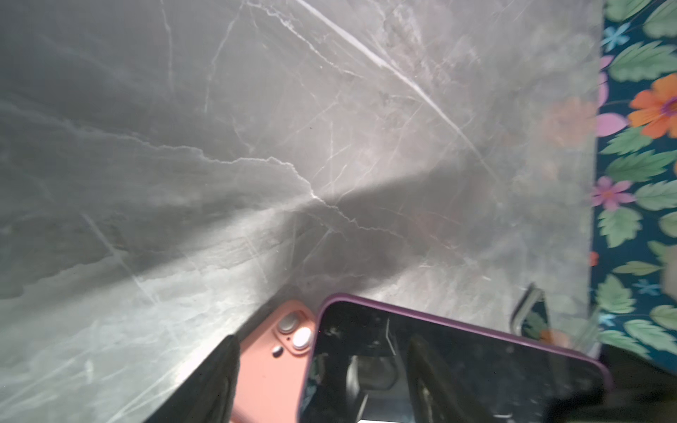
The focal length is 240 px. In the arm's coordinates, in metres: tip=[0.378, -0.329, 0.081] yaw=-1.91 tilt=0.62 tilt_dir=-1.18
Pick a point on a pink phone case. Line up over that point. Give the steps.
Pink phone case: pixel (339, 297)
Where the gripper would land: (273, 291)
Error right in the image ≈ 0.018 m
Error up in the image ≈ 0.010 m (measured parallel to the ground, though from here the point appears below the landing spot)
Image right, in the arm's axes = (cos(yaw), sin(yaw)) = (cos(-1.91), sin(-1.91)) = (-0.333, -0.943)
Image up, in the arm's axes = (-sin(yaw), cos(yaw)) = (0.943, -0.333)
Move = error right * image right + error up * image up = 0.018 * (-0.333, -0.943) + 0.010 * (0.943, -0.333) = (0.003, -0.020) m
New position = tip + move = (0.378, -0.329) + (0.003, -0.020) = (0.381, -0.349) m
Distance to move = sqrt(0.003^2 + (-0.020)^2) = 0.02022 m
Lined up before moving (within 0.02 m)? 0.02022 >= 0.02, so no
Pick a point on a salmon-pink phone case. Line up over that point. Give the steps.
Salmon-pink phone case: pixel (271, 381)
Where the gripper would land: (273, 291)
Error right in the image ≈ -0.002 m
Error up in the image ≈ -0.059 m
Image right, in the arm's axes = (cos(yaw), sin(yaw)) = (cos(-1.91), sin(-1.91)) = (-0.333, -0.943)
Image up, in the arm's axes = (-sin(yaw), cos(yaw)) = (0.943, -0.333)
Move = error right * image right + error up * image up = -0.002 * (-0.333, -0.943) + (-0.059) * (0.943, -0.333) = (-0.055, 0.022) m
New position = tip + move = (0.378, -0.329) + (-0.055, 0.022) = (0.323, -0.307) m
Distance to move = sqrt((-0.055)^2 + 0.022^2) = 0.059 m
Lined up before moving (within 0.02 m)? 0.059 >= 0.02, so no
